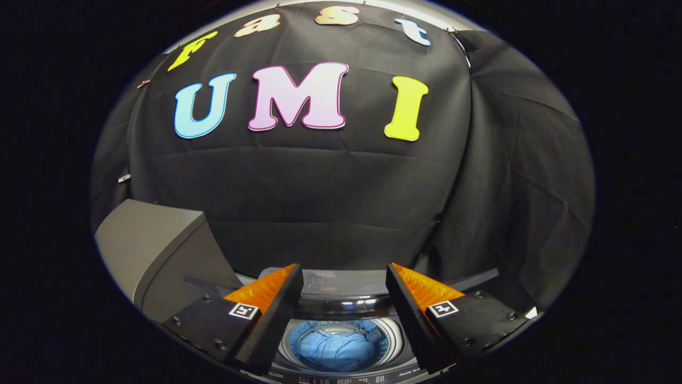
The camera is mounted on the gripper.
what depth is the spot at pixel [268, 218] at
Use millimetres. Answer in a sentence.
The range from the camera to the spot at pixel [268, 218] is 697 mm.

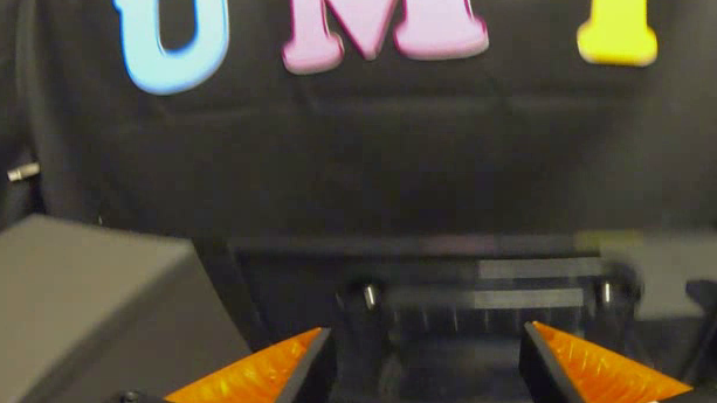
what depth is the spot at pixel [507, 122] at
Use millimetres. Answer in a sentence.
The range from the camera to the spot at pixel [507, 122] is 595 mm.

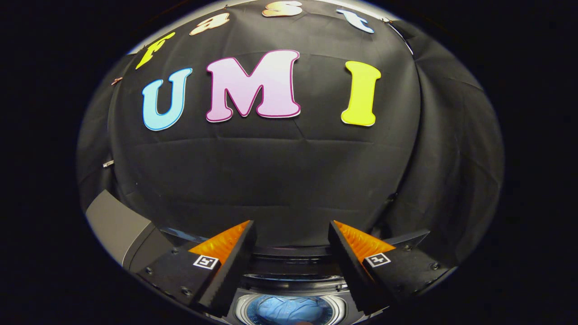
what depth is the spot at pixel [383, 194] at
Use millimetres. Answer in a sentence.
The range from the camera to the spot at pixel [383, 194] is 670 mm.

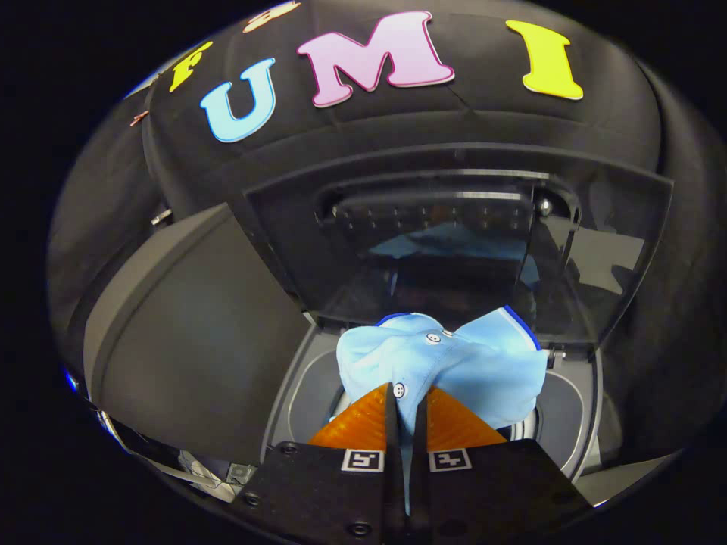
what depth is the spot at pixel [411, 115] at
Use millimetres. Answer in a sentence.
The range from the camera to the spot at pixel [411, 115] is 464 mm.

